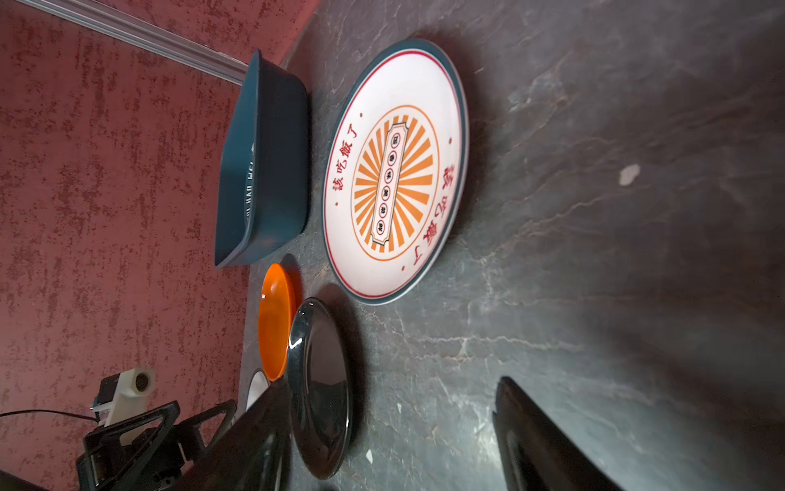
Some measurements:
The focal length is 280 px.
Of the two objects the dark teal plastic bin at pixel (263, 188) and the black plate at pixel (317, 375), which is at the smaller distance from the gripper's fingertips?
the black plate
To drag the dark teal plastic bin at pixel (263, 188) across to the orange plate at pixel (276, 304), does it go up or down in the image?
down
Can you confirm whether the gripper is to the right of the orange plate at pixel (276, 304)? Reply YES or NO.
YES
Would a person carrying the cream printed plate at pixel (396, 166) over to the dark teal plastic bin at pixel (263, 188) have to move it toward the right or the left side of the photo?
left
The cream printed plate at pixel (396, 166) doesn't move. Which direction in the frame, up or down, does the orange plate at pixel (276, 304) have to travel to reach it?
up
